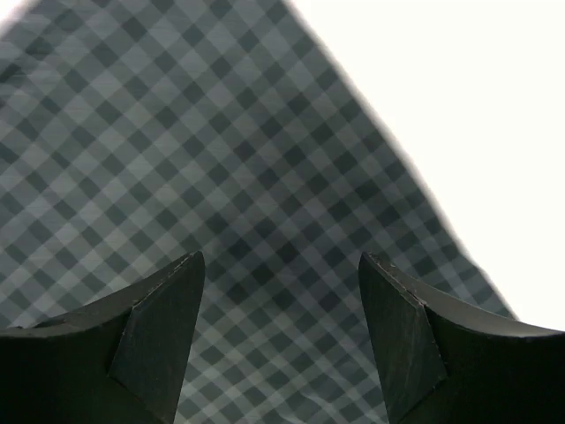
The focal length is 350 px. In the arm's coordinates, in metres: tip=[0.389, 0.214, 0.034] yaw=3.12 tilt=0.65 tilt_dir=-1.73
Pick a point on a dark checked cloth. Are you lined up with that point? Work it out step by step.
Dark checked cloth: at (171, 127)
Spot straight below the gripper: (275, 242)
Error right in the picture: about -0.046 m
Error up in the picture: about 0.056 m
Picture right, in the arm's axes = (cos(yaw), sin(yaw)) = (cos(3.12), sin(3.12)) = (-1.000, 0.022)
Picture up, in the arm's axes = (-sin(yaw), cos(yaw)) = (-0.022, -1.000)
Move = error right * picture right + error up * picture up = -0.046 * (-1.000, 0.022) + 0.056 * (-0.022, -1.000) = (0.045, -0.057) m
Target = tip + move = (0.389, 0.214) + (0.045, -0.057) = (0.434, 0.157) m
Distance to move = sqrt(0.045^2 + (-0.057)^2) = 0.073 m
Lined up (within 0.02 m)? 0.073 >= 0.02, so no
